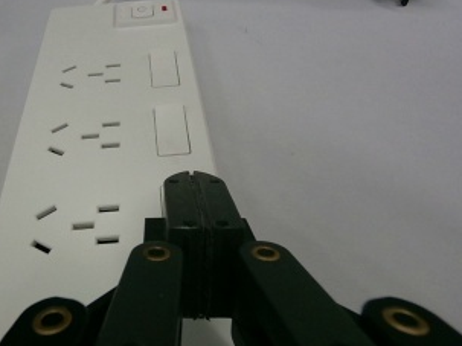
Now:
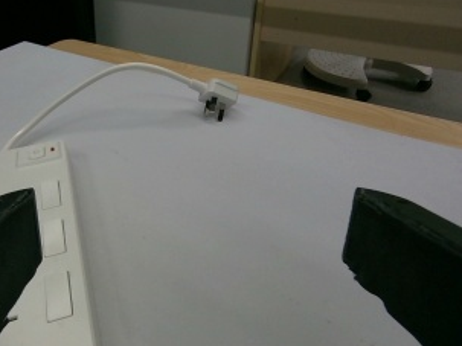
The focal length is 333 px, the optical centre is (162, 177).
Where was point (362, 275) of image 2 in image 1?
on the gripper
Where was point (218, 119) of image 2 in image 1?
[401, 3]
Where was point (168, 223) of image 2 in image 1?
[330, 140]
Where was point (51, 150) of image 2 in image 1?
[162, 9]
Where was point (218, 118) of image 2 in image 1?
[401, 1]
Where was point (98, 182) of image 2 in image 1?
[220, 67]
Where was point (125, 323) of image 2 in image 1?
hidden
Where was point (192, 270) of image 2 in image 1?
[374, 217]
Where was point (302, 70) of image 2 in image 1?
out of view
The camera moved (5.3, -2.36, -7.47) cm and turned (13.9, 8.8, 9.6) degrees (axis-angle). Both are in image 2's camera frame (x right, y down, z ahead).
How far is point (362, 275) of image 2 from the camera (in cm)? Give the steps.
In image 1: it moves with the camera, so can't triangulate
Depth by eye ≈ 8.7 cm
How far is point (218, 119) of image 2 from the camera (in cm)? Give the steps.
In image 1: (401, 3)
Lens distortion: small
With the camera's turn undone = (401, 3) rotated by (-13.9, -8.8, -9.6) degrees = (293, 79)
Disparity in x = 293 − 218 = 75 px
Pixels from centre = 293 − 162 = 131 px
Depth = (focal length × move right − pixels from centre × move ahead) ÷ disparity = (333 × 5.3 − 131 × (-7.47)) ÷ 75 = (1764.9 − (-978.57)) ÷ 75 = 2743.47 ÷ 75 = 36.6 cm
